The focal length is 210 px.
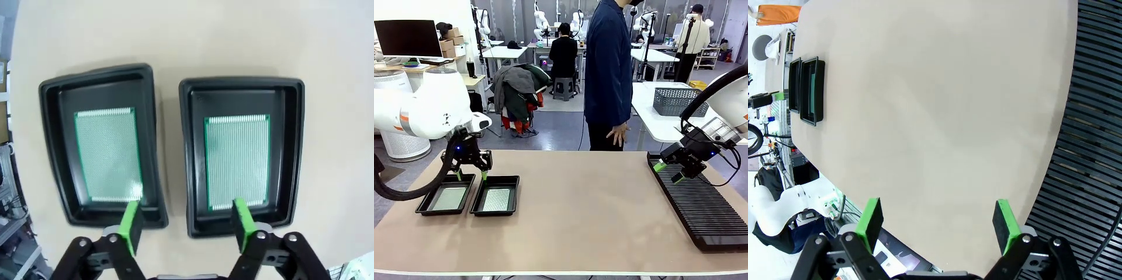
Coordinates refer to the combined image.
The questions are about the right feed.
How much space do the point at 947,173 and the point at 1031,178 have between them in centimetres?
12.0

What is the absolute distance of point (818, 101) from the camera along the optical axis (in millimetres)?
495

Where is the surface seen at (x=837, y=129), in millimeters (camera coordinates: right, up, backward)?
(-238, 41, -475)

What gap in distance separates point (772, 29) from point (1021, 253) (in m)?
3.58

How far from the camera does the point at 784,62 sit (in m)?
1.23

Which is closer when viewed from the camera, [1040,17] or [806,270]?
[806,270]

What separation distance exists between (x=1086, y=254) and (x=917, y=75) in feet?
1.09

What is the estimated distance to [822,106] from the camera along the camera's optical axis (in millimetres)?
508

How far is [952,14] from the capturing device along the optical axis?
244 mm

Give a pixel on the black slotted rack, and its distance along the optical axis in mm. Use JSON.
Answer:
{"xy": [1092, 146], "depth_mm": 160}

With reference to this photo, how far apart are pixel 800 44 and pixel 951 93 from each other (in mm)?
686

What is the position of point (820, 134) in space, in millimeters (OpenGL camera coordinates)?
(-334, 31, -550)

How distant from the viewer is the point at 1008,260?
84 mm

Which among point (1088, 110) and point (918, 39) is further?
point (918, 39)

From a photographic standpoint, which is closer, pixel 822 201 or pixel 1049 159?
pixel 1049 159

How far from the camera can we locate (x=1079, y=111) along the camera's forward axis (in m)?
0.16

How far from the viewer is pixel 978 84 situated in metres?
0.24

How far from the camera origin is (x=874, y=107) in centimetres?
37.1
